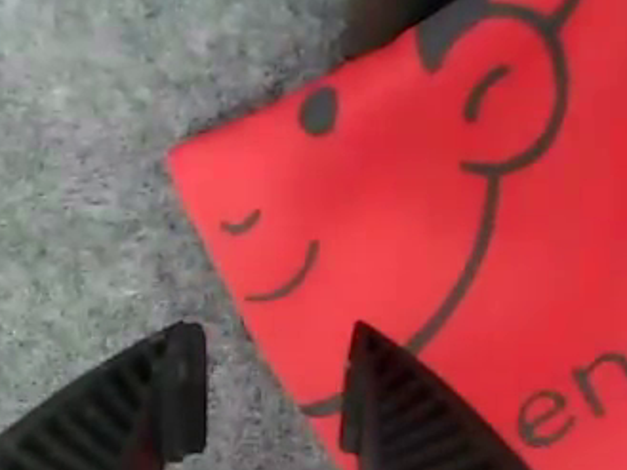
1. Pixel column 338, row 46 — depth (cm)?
Roughly 16.6 centimetres.
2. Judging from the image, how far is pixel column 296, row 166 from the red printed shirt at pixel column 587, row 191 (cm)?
Close to 4.9 centimetres.
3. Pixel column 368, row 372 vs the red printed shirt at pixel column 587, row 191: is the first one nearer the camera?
Yep
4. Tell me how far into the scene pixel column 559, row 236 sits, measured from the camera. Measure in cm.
15.1 centimetres, roughly.
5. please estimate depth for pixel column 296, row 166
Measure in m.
About 0.150 metres.
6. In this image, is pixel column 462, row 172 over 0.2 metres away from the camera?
Nope
